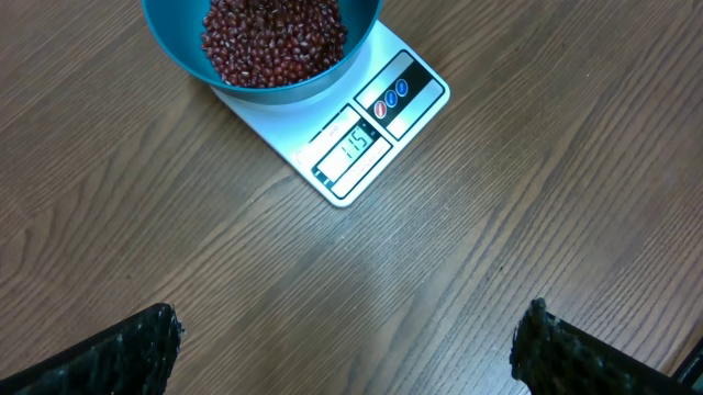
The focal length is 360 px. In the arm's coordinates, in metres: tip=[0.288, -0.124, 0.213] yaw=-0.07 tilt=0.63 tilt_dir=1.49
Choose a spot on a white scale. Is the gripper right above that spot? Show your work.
White scale: pixel (341, 132)
Where the gripper would land: (349, 281)
Gap right in the picture ≈ -0.009 m
Gap up in the picture ≈ 0.128 m
Picture right, in the arm's axes = (cos(yaw), sin(yaw)) = (cos(-0.07), sin(-0.07)) = (0.998, -0.070)
Picture up, in the arm's axes = (-sin(yaw), cos(yaw)) = (0.070, 0.998)
Move = gap right × picture right + gap up × picture up = -0.009 × (0.998, -0.070) + 0.128 × (0.070, 0.998) = (0.000, 0.128) m
Target = tip + move = (0.288, -0.124) + (0.000, 0.128) = (0.288, 0.004) m
Distance to move = √(0.000² + 0.128²) = 0.128 m
Lined up (within 0.02 m)? 0.128 ≥ 0.02, so no
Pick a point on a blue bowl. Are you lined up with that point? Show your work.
Blue bowl: pixel (167, 17)
Where the gripper would land: (349, 281)
Gap right in the picture ≈ -0.134 m
Gap up in the picture ≈ 0.188 m
Picture right, in the arm's axes = (cos(yaw), sin(yaw)) = (cos(-0.07), sin(-0.07)) = (0.998, -0.070)
Picture up, in the arm's axes = (-sin(yaw), cos(yaw)) = (0.070, 0.998)
Move = gap right × picture right + gap up × picture up = -0.134 × (0.998, -0.070) + 0.188 × (0.070, 0.998) = (-0.121, 0.197) m
Target = tip + move = (0.288, -0.124) + (-0.121, 0.197) = (0.167, 0.073) m
Distance to move = √((-0.121)² + 0.197²) = 0.231 m
Lined up (within 0.02 m)? 0.231 ≥ 0.02, so no
